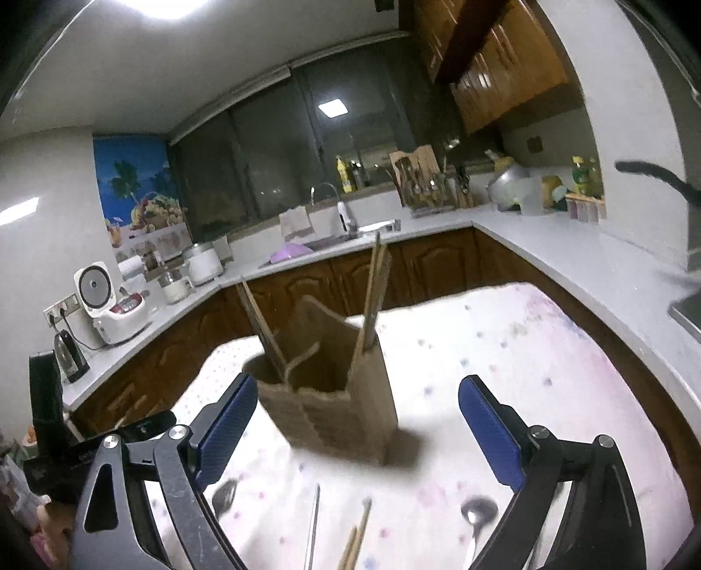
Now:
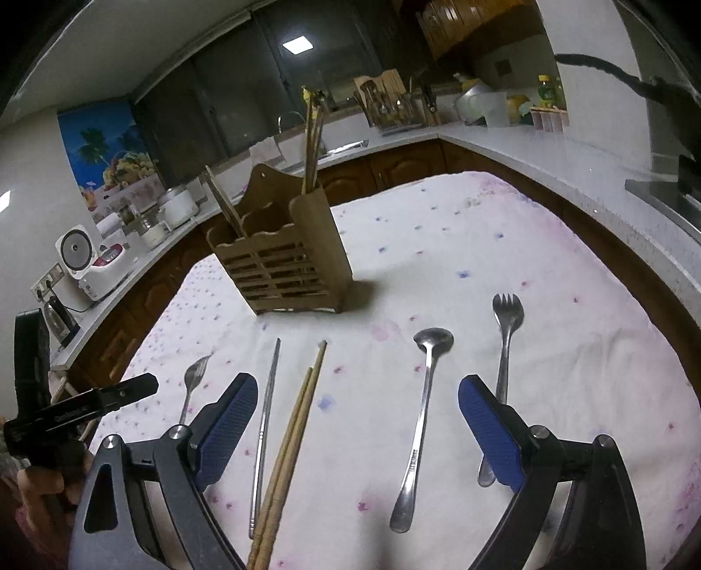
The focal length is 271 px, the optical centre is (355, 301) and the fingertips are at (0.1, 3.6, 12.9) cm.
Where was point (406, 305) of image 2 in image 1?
[454, 468]
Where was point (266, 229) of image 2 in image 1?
[314, 384]
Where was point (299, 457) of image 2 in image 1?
out of view
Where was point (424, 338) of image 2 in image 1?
[471, 511]
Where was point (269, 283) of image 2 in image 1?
[311, 431]
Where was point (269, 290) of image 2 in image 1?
[310, 436]
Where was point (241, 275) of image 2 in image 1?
[279, 415]
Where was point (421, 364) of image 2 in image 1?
[466, 534]
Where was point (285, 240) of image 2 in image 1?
[337, 406]
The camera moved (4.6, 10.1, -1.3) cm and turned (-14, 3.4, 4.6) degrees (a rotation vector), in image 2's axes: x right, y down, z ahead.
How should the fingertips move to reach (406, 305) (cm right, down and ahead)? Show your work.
In image 1: (454, 468)
Lens distortion: too large to triangulate
Estimated depth ≈ 28.2 cm
Right of the camera = (x − centre x) × depth / focal length = (406 − 355) × 28.2 / 271 = 5.3 cm
Down from the camera = (y − centre y) × depth / focal length = (305 − 301) × 28.2 / 271 = 0.4 cm
From the fingertips = (right, down, depth) − fingertips = (5.3, 0.4, 28.2) − (0.1, 3.6, 12.9) = (5.2, -3.2, 15.3) cm
Between the fingers? no
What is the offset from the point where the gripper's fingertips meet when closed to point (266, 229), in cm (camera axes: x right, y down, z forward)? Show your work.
In image 1: (314, 384)
Lens distortion: too large to triangulate
Estimated depth ≈ 29.6 cm
Right of the camera ≈ -10.5 cm
Down from the camera ≈ -8.4 cm
From the fingertips = (right, down, depth) − fingertips = (-10.5, -8.4, 29.6) − (0.1, 3.6, 12.9) = (-10.6, -12.0, 16.7) cm
Between the fingers? no
